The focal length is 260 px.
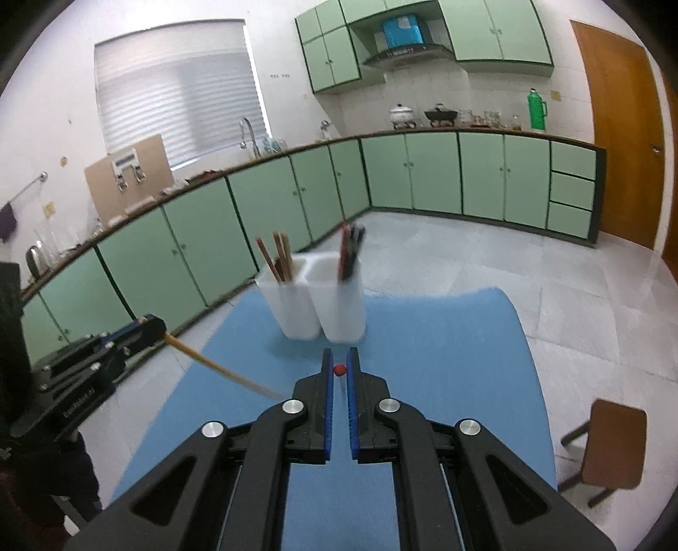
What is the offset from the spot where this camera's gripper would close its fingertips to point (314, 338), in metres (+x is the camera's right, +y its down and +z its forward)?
(-0.042, 0.047, 0.300)

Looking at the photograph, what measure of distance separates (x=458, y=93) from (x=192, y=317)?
2.853 metres

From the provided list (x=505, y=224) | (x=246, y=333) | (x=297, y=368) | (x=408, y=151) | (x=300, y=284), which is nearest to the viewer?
(x=300, y=284)

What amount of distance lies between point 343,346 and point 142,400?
126.0 cm

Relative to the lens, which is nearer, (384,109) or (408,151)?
(408,151)

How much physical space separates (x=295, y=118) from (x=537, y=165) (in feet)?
7.248

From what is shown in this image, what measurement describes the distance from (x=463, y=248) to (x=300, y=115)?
2.028 m

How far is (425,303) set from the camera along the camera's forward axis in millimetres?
447

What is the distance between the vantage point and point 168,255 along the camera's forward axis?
1.220 m

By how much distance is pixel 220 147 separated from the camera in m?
1.742

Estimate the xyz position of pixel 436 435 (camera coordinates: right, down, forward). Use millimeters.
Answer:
(31, 47, 69)

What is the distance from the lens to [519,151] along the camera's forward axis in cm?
133.0

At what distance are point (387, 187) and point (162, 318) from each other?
213.1cm

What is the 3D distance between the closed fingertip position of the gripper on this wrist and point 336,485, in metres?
0.199

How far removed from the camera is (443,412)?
0.271 metres

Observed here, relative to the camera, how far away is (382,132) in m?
2.004

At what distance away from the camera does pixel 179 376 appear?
108.9cm

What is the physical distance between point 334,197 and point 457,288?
4.296ft

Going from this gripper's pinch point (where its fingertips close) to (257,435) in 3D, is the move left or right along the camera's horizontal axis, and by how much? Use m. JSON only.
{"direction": "left", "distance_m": 0.025}

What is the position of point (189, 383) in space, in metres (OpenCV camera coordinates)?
(-0.264, 0.169, 0.383)

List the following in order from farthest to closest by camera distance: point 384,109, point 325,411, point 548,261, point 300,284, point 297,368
point 384,109 > point 548,261 > point 297,368 > point 300,284 > point 325,411

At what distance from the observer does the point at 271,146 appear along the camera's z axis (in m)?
2.043

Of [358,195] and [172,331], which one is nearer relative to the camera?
[172,331]

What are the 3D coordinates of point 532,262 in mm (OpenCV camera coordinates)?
(1212, -161, 1292)

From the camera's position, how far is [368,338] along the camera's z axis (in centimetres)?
40.6

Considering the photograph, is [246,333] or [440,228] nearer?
[246,333]

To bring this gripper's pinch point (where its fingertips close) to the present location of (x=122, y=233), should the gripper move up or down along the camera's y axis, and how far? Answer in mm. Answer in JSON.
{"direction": "up", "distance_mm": 322}
